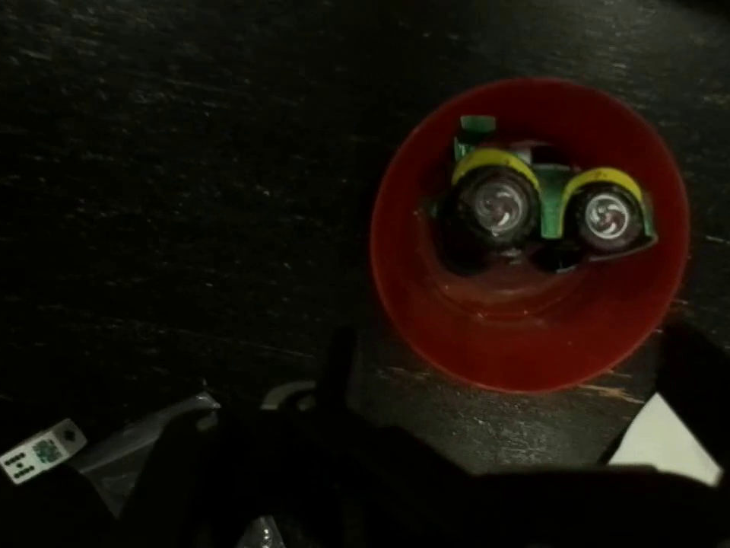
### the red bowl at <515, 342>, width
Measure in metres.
0.12

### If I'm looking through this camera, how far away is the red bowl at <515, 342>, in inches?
10

